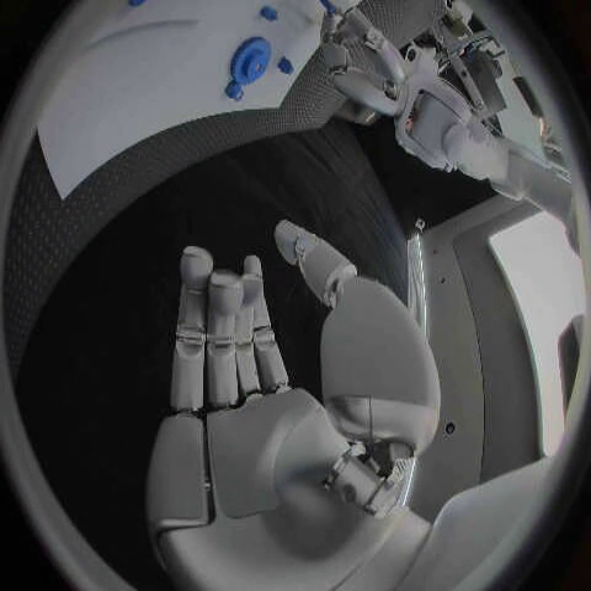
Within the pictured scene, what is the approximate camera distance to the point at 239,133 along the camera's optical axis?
0.863 ft

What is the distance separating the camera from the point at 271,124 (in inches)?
12.58

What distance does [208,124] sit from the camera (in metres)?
0.18

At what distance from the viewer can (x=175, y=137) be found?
15.0 cm

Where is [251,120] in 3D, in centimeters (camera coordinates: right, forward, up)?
(-7.7, 25.3, 27.9)

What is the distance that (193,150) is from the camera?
0.666ft

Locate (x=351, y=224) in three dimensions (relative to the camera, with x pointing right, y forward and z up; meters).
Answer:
(0.537, 1.347, 0.497)

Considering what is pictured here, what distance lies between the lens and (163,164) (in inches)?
6.57

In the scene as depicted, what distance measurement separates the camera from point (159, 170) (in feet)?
0.55

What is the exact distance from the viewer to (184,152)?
186 millimetres

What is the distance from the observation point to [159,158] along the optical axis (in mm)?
153

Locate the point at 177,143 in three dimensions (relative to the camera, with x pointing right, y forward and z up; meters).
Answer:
(-0.159, 0.163, 0.172)
